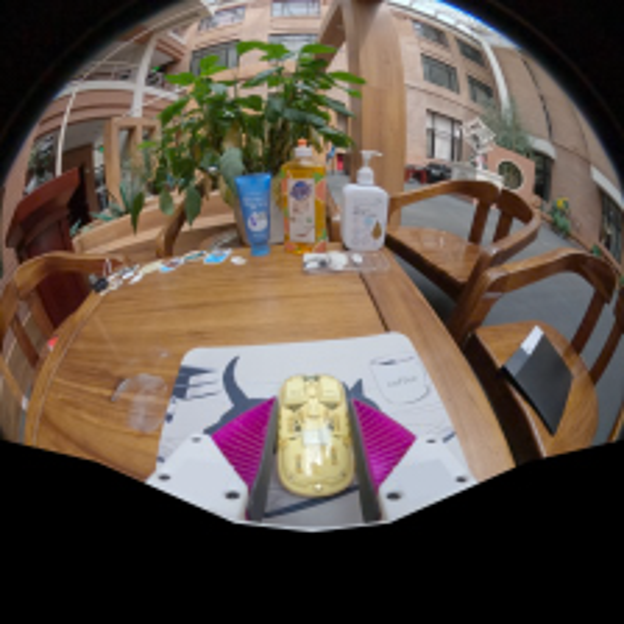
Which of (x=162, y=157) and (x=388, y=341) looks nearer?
(x=388, y=341)

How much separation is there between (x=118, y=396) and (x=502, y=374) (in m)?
0.664

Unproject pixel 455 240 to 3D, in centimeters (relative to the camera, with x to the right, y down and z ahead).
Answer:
(71.8, -35.3, 103.6)

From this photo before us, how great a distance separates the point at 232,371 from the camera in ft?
0.780

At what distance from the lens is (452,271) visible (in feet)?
2.447

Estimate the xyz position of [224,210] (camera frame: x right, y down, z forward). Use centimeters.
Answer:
(-62.5, -71.6, 154.7)

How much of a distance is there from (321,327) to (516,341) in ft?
1.817

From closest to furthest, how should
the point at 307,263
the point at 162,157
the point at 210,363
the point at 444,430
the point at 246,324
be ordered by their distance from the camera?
1. the point at 444,430
2. the point at 210,363
3. the point at 246,324
4. the point at 307,263
5. the point at 162,157

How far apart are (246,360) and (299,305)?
11.4 cm

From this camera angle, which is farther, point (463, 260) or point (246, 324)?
point (463, 260)

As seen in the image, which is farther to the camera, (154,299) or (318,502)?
(154,299)

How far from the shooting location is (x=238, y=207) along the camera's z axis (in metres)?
0.804

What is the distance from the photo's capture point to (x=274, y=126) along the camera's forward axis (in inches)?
24.16

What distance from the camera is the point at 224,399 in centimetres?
21.0

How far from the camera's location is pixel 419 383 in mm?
218

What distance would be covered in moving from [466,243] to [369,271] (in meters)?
0.956

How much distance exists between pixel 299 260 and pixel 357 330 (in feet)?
0.676

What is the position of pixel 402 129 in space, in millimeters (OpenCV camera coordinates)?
(562, -1134, 1118)

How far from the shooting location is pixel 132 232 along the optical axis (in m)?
1.698

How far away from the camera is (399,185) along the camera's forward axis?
136.2 cm

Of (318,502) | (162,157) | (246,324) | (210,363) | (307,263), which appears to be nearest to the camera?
(318,502)

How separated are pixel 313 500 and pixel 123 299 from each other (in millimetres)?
448

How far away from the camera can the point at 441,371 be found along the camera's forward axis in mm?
227
